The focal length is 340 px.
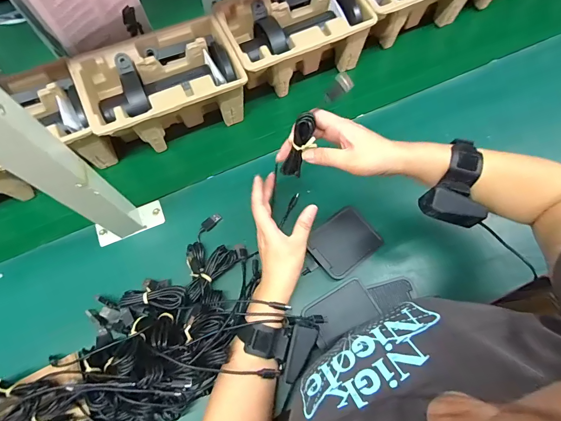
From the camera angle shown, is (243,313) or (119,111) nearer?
(243,313)

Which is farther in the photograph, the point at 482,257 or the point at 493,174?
the point at 482,257

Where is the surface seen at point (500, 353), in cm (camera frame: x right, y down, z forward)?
(16.5, 10.7, 25.3)

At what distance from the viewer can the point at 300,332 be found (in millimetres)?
402

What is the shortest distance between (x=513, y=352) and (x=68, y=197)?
1.408ft

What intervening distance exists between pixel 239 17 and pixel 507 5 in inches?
22.75

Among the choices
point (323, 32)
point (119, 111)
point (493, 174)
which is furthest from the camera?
point (323, 32)

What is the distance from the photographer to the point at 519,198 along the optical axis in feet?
1.23

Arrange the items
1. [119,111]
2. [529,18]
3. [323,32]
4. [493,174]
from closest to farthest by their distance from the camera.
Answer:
[493,174], [119,111], [323,32], [529,18]

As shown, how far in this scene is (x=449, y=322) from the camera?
30.2cm

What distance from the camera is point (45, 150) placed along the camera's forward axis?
0.31 m

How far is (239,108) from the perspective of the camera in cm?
55.3

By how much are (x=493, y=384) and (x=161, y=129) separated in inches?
19.94

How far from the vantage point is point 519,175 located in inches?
14.50

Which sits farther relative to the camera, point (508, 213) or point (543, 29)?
point (543, 29)

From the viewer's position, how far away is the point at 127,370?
37.1 centimetres

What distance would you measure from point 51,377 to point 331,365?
0.35m

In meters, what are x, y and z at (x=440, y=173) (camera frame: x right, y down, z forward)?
(0.179, -0.042, 0.377)

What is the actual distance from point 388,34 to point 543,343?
54.5 centimetres

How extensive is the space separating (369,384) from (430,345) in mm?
64

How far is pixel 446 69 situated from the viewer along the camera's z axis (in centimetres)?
76.5

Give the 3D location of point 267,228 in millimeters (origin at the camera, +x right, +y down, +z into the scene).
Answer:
(-16, 23, 418)

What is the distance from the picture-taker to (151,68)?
1.676 ft
